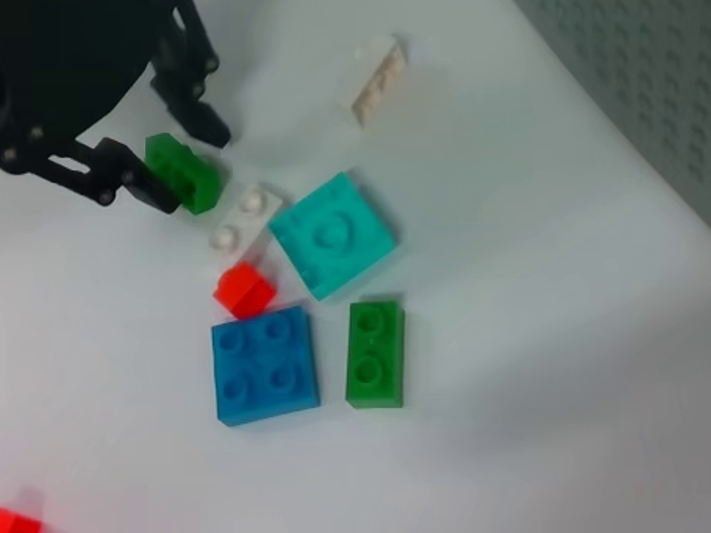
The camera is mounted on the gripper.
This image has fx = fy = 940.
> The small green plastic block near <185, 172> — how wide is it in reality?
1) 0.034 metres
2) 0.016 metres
2) 0.016 metres
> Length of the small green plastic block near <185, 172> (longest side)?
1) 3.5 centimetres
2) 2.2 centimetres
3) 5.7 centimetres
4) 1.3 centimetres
1) 3.5 centimetres
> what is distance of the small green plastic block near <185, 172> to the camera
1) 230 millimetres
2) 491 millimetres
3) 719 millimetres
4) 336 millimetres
4) 336 millimetres
